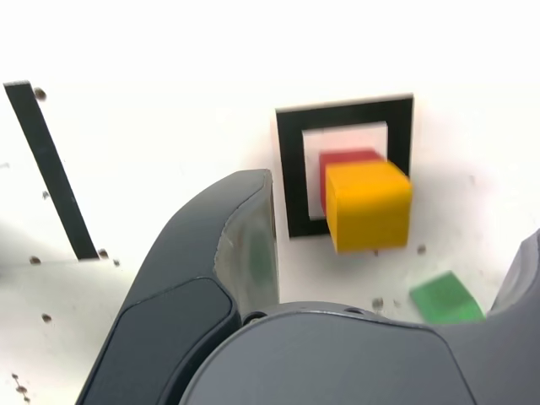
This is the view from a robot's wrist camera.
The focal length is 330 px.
point (x=461, y=257) depth value: 28 centimeters
point (x=62, y=371) vs point (x=308, y=266) nearer: point (x=308, y=266)
point (x=356, y=200) range from camera: 17 centimeters
closer one (point (x=110, y=256), point (x=290, y=137)): point (x=290, y=137)
point (x=121, y=73) camera range: 23 centimeters
